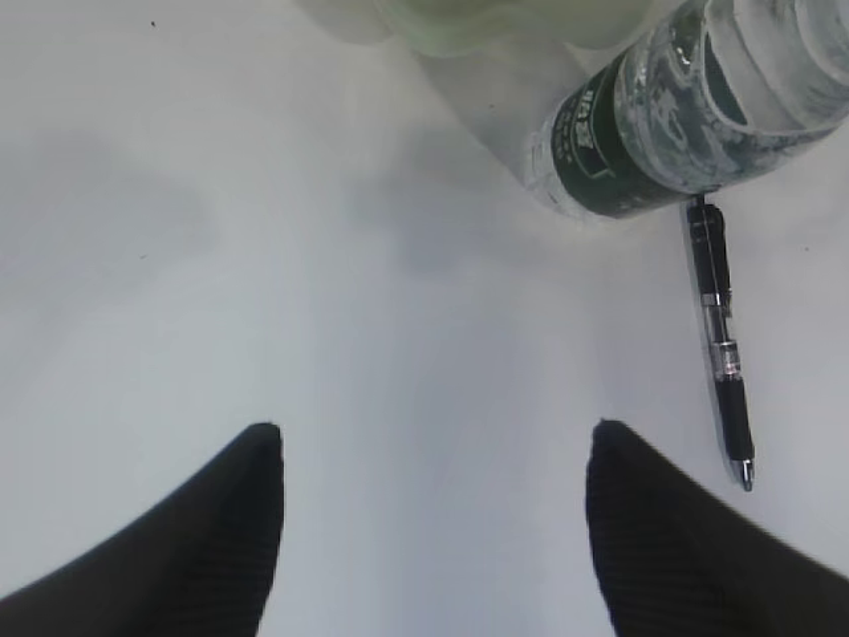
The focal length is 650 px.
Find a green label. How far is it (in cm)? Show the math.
Location: (597, 169)
Edges: (579, 91), (633, 212)
Size in pixels = √((633 − 579)² + (212 − 91)²) = 133 px
Real size ≈ 4.9 cm
Distance from the camera = focal length × real size ÷ size in pixels = 650 × 4.9 ÷ 133 = 23.9 cm
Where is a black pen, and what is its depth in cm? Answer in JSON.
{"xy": [706, 219], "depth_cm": 31.0}
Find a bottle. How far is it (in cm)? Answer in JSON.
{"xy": [730, 89], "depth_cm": 17.0}
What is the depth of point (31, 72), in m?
0.259
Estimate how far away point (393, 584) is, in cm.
28.0
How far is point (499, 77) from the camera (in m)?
0.301
